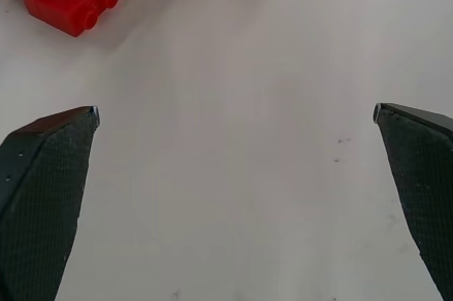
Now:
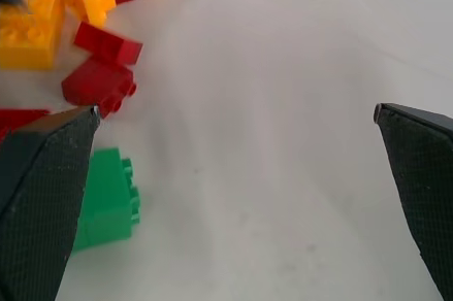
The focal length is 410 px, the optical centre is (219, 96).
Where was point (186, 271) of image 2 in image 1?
[306, 256]
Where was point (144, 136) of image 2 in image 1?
[283, 75]
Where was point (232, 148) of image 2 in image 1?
hidden
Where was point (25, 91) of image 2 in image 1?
out of view
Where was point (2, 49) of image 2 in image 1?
out of view
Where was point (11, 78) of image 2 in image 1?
out of view
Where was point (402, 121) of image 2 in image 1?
on the gripper
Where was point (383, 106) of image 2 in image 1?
on the gripper
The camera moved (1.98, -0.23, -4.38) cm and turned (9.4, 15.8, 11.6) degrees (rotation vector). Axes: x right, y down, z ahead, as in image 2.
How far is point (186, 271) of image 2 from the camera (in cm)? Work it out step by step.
Match in image 1: (306, 256)
Lens distortion: small
With the camera's turn undone = (306, 256) rotated by (-9.4, -15.8, -11.6) degrees = (233, 322)
Parallax in y = 322 − 271 = 51 px
Pixels from centre = 322 − 96 = 226 px
Depth = (focal length × move down − pixels from centre × move ahead) ÷ parallax = (410 × (-0.23) − 226 × (-4.38)) ÷ 51 = (-94.3 − (-989.88)) ÷ 51 = 895.58 ÷ 51 = 17.6 cm
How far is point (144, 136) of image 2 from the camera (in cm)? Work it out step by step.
Match in image 1: (283, 75)
Lens distortion: small
With the camera's turn undone = (283, 75) rotated by (-9.4, -15.8, -11.6) degrees = (171, 141)
Parallax in x = 171 − 144 = 27 px
Pixels from centre = 171 − 219 = -48 px
Depth = (focal length × move right − pixels from centre × move ahead) ÷ parallax = (410 × 1.98 − (-48) × (-4.38)) ÷ 27 = (811.8 − 210.24) ÷ 27 = 601.56 ÷ 27 = 22.3 cm
